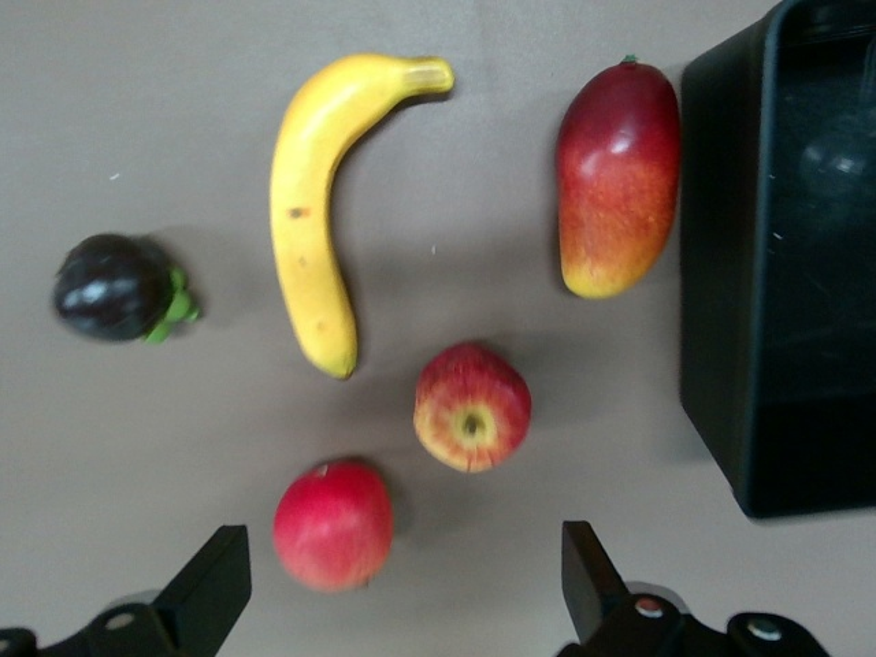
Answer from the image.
The box located at (787, 274) from the apple located at (472, 408), distance (metres)? Leave out the unit.
Answer:
0.215
Quick one: depth of the apple (metres)? Leave out the unit.
Answer:
0.295
Jaw opening for the plain red fruit (metres)? Leave out the unit.
Answer:
0.076
What distance separates the banana from the camera (metres)? Leave out the unit.
Answer:
0.283
